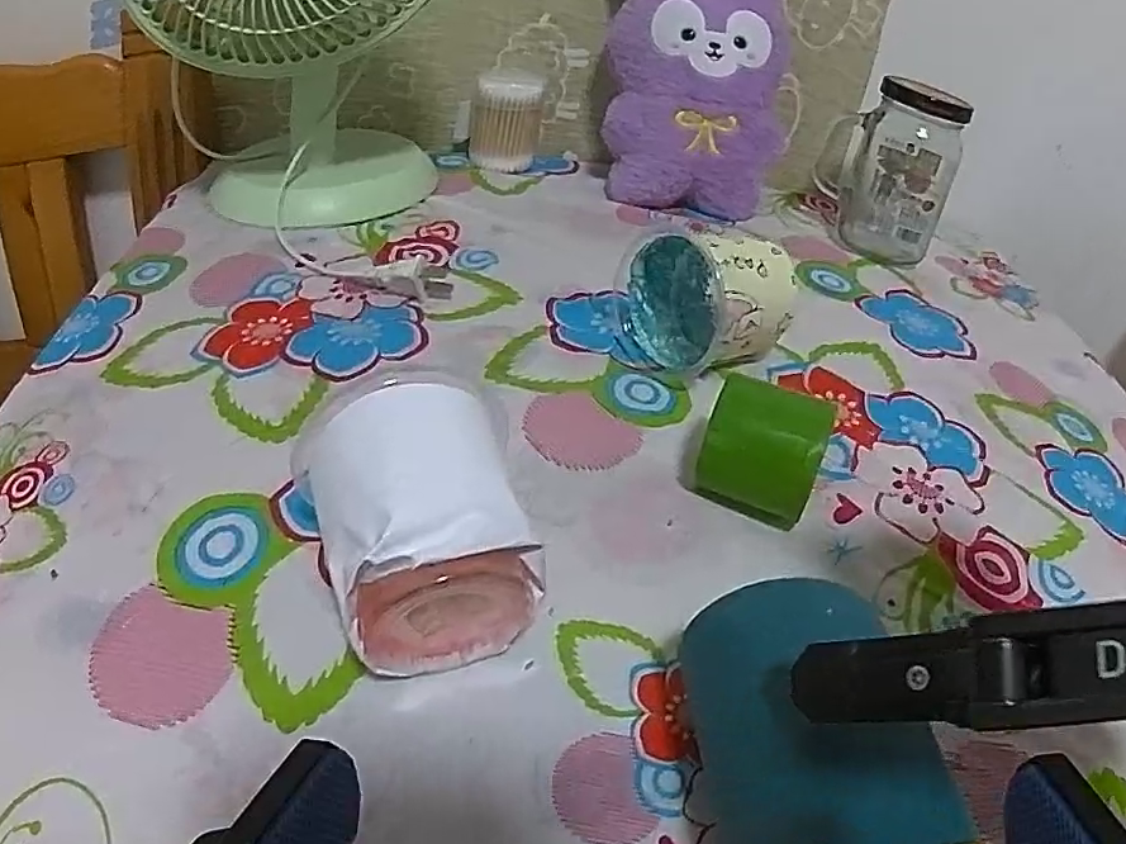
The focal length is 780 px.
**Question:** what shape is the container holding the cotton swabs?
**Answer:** Cylindrical

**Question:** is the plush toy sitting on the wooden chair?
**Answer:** No, it's on the table.

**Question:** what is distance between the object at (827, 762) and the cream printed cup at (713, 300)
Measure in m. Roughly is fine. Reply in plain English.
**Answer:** Around 0.24 m, point to point.

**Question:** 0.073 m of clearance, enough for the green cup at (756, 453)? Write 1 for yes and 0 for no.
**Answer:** 1

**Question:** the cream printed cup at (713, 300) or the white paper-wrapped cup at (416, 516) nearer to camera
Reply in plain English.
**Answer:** The nearer one is the white paper-wrapped cup.

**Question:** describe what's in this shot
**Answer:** A table with a floral cloth holds several cylindrical items lying on their sides, with a fan, a container of cotton swabs, a stuffed toy and a glass jar toward the back, and black gripper parts in the foreground.

